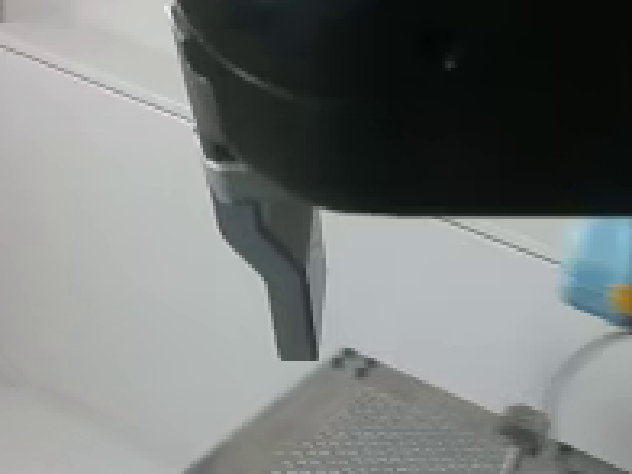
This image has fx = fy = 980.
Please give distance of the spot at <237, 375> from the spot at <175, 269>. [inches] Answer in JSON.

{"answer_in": 8.7}

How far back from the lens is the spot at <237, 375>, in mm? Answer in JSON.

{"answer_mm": 1795}

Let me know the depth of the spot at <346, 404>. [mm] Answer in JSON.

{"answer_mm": 1020}

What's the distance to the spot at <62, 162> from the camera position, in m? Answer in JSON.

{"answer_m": 1.835}

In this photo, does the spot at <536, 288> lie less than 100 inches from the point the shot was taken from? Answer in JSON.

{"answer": true}

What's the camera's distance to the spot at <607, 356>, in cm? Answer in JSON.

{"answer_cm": 145.4}

